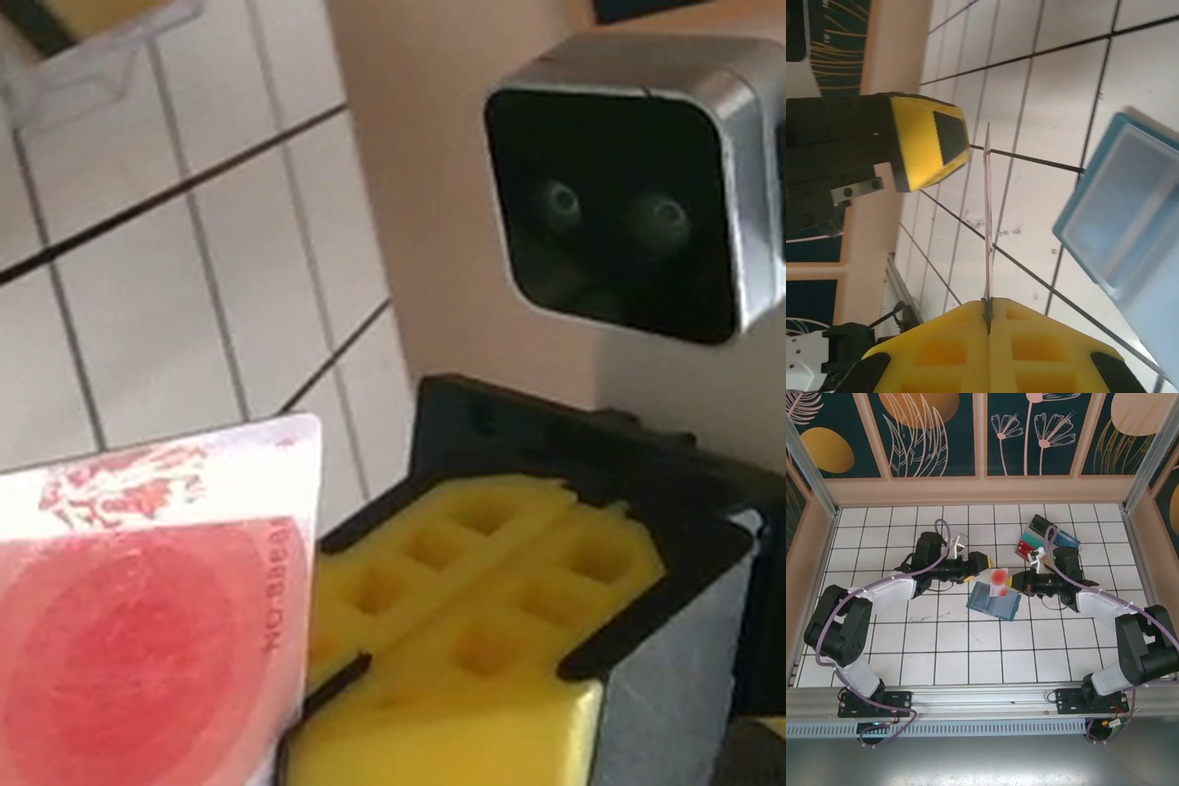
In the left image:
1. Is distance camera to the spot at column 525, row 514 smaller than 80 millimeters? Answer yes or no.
No
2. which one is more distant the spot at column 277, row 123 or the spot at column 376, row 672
The spot at column 277, row 123
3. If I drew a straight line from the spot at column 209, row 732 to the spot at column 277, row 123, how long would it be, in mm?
416 millimeters
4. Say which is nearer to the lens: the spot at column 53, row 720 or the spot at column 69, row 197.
The spot at column 53, row 720
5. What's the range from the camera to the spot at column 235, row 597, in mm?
147 millimeters
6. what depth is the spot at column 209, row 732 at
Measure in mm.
150 millimeters
